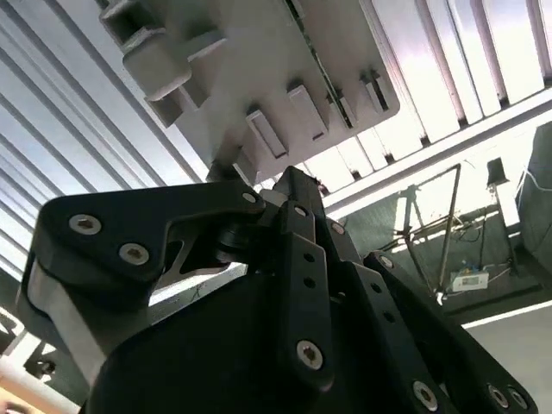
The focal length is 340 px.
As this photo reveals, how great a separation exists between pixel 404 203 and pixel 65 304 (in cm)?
140.2

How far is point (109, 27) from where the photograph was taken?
0.900 ft

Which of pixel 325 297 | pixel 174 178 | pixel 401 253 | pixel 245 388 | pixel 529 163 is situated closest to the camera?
pixel 245 388

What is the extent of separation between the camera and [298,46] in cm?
31.0

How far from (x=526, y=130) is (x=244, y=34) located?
0.299 metres

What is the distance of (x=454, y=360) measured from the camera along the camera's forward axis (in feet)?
0.300

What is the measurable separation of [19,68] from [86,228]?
36.7 centimetres

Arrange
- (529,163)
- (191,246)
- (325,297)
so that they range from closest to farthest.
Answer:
(325,297) < (191,246) < (529,163)

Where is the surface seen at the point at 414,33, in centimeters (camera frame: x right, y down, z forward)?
(12.6, -15.5, 30.6)

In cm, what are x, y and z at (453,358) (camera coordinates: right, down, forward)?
(4.9, 4.2, 9.2)

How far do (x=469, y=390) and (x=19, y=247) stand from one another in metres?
0.548

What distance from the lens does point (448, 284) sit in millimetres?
1577

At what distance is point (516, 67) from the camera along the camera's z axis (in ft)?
1.042

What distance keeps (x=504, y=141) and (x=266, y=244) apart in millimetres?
351

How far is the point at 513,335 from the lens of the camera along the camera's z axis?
155.5 cm

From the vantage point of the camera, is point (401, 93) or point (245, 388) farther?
point (401, 93)

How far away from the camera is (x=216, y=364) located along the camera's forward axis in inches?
2.49

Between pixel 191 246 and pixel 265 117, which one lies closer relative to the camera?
pixel 191 246

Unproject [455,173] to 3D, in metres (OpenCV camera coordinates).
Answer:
(0.679, -0.115, 1.273)

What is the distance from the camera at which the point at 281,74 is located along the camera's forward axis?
0.323m

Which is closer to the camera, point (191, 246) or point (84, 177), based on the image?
point (191, 246)

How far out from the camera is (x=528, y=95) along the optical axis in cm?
33.0

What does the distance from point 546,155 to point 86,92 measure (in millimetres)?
1477
